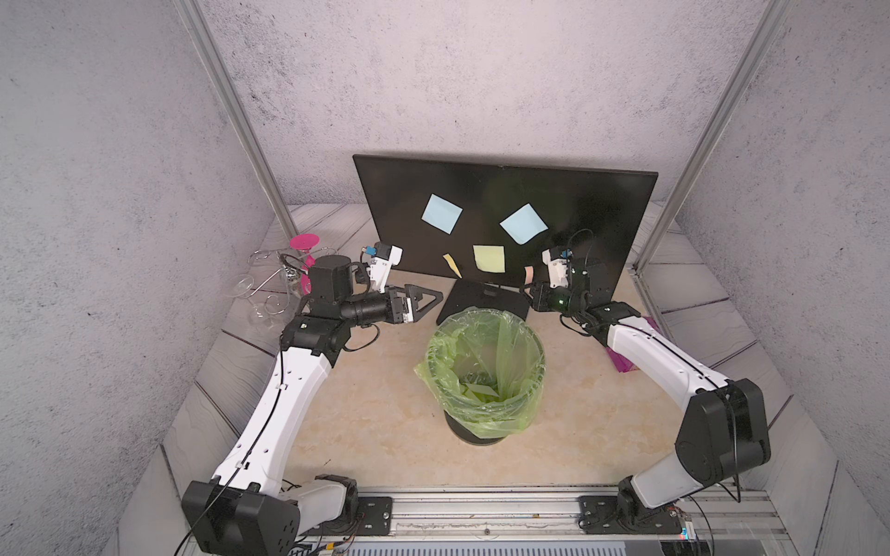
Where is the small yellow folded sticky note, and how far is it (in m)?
(449, 260), 0.921 m
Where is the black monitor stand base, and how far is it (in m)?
(467, 294), 1.141 m
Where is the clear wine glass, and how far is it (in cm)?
(274, 304), 77.9 cm
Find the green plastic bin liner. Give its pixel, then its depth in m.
(486, 367), 0.875 m
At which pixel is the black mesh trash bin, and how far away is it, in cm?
(485, 441), 84.8 cm
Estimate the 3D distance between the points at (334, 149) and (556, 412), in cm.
91.1
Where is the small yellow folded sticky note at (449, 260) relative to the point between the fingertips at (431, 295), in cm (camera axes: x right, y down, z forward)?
3.1, -9.1, 23.3
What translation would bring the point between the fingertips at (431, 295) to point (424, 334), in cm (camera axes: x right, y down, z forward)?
-1.8, 8.3, 4.6
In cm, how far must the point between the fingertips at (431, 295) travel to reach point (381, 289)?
11.0
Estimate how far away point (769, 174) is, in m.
0.76
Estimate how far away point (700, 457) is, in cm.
45.4
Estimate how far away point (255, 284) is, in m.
0.80
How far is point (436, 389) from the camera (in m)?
0.66
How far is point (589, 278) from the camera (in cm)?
65.3
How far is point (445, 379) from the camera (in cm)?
68.4
